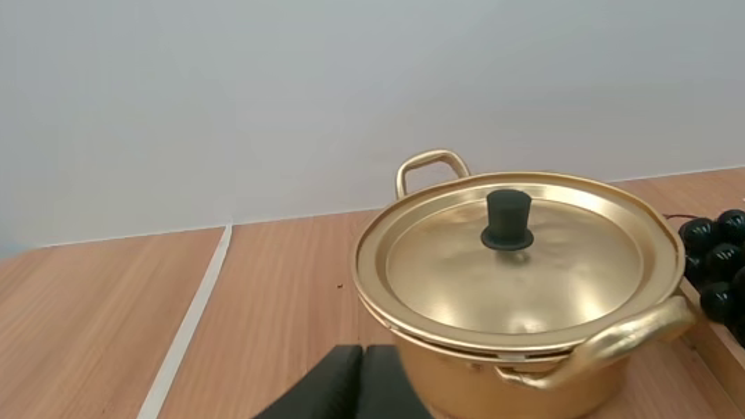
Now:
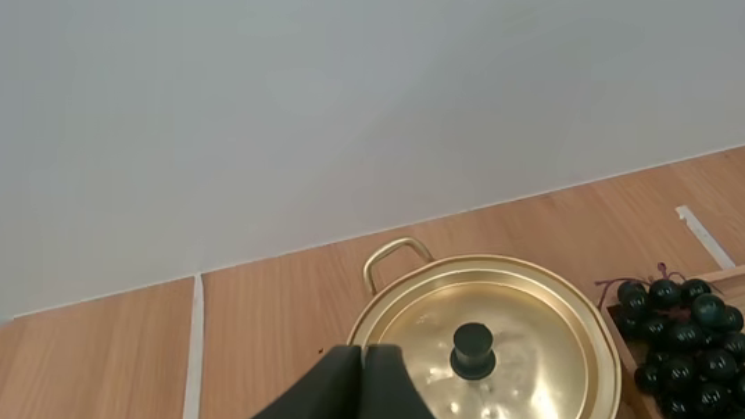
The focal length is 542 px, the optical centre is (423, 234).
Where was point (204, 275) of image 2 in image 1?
[235, 226]
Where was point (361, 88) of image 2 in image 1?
[418, 25]
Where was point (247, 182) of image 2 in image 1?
[295, 119]
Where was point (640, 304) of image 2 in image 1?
[705, 232]
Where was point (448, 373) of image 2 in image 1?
[477, 247]
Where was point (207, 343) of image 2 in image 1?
[223, 275]
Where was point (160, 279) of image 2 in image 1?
[191, 225]
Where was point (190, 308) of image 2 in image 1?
[214, 249]
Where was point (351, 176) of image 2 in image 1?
[398, 129]
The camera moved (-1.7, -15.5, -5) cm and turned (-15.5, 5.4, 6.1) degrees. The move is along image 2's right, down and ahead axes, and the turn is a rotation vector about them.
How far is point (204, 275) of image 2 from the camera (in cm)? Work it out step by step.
Same point in image 1: (235, 226)
Lens distortion: small
Without the rotation = (235, 226) rotated by (15.5, -5.4, -6.1) degrees = (159, 97)
Shift in y = 97 - 275 = -178 px
Pixels from centre = 97 - 234 = -137 px
Depth = (focal length * move down - pixels from centre * move ahead) / shift = (542 * (-15.5) - (-137) * (-5)) / (-178) = (-8401 - 685) / (-178) = -9086 / (-178) = 51.0 cm
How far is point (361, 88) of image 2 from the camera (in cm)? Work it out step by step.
Same point in image 1: (418, 25)
Lens distortion: small
Without the rotation = (418, 25) rotated by (15.5, -5.4, -6.1) degrees = (327, -166)
Shift in y = -166 - 88 = -254 px
Pixels from centre = -166 - 234 = -400 px
Depth = (focal length * move down - pixels from centre * move ahead) / shift = (542 * (-15.5) - (-400) * (-5)) / (-254) = (-8401 - 2000) / (-254) = -10401 / (-254) = 40.9 cm
